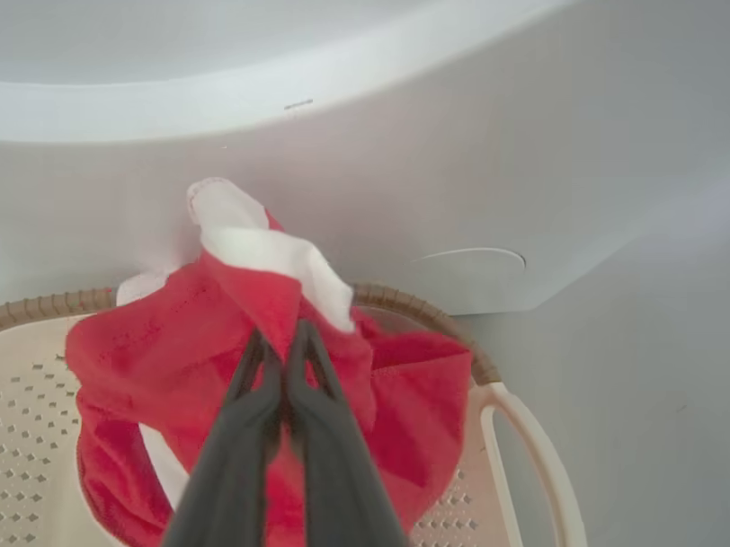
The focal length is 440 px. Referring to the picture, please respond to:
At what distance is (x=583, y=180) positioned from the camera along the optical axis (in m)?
0.23

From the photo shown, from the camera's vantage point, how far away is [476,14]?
0.457 ft

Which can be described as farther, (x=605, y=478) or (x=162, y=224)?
(x=605, y=478)

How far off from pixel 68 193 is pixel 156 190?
0.04m

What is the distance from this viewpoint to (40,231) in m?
0.18

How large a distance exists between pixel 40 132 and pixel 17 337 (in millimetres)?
123

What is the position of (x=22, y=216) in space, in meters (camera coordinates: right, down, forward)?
(-0.151, -0.025, 0.170)

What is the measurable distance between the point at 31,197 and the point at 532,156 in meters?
0.21

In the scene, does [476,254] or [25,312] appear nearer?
[25,312]

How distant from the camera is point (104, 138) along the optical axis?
0.15m

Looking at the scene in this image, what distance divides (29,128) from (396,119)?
13.7 centimetres

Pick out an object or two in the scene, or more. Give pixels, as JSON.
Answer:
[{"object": "garment", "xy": [140, 368]}]

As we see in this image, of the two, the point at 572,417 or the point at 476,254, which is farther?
the point at 572,417

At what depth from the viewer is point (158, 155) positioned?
157mm

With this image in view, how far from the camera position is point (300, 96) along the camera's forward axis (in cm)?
15.3

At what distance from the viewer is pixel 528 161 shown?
8.13 inches

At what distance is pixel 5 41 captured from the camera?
11.9cm

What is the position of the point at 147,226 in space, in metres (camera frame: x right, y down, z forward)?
(-0.102, -0.022, 0.194)
